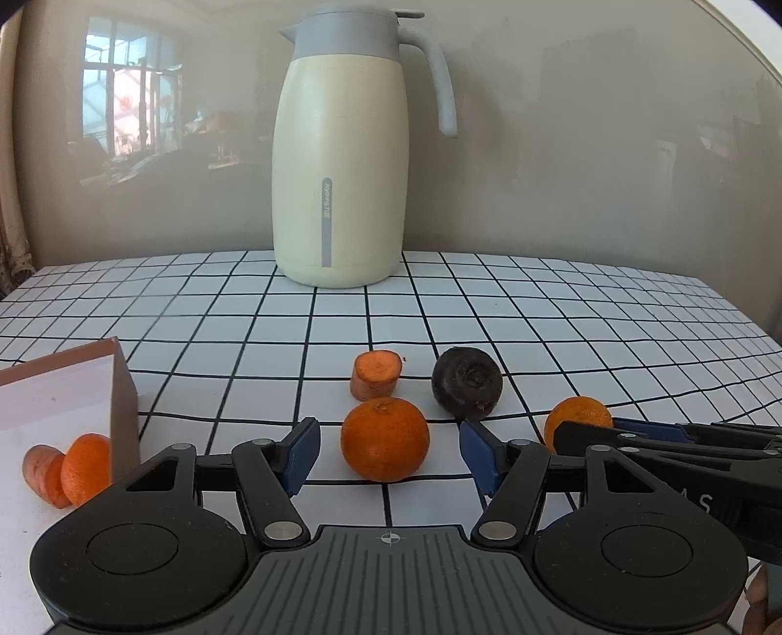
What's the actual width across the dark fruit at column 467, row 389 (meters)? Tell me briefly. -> The true width of the dark fruit at column 467, row 389 is 0.043 m.
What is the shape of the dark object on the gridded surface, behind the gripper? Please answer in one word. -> Round
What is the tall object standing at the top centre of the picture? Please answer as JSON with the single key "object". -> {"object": "jug"}
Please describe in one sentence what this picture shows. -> A black robotic gripper is positioned over a white surface with a black grid pattern, on which an orange citrus fruit, a carrot piece, a dark round object and a cream-coloured jug can be seen, with an open box at the left.
